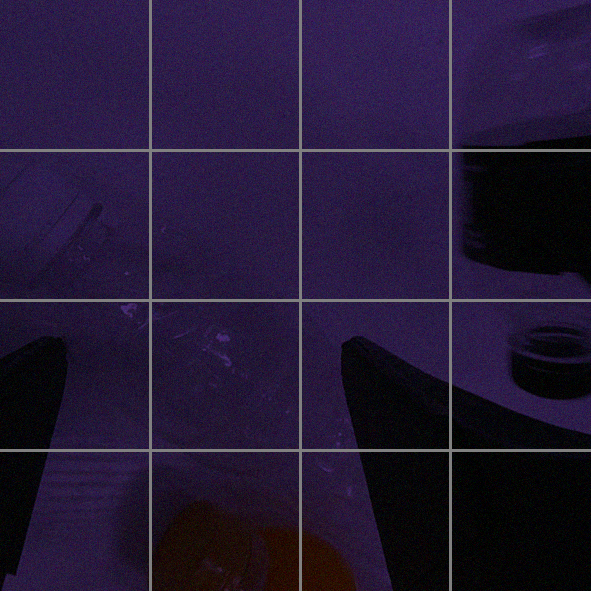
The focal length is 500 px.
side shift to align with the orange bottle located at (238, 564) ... 1 cm to the right
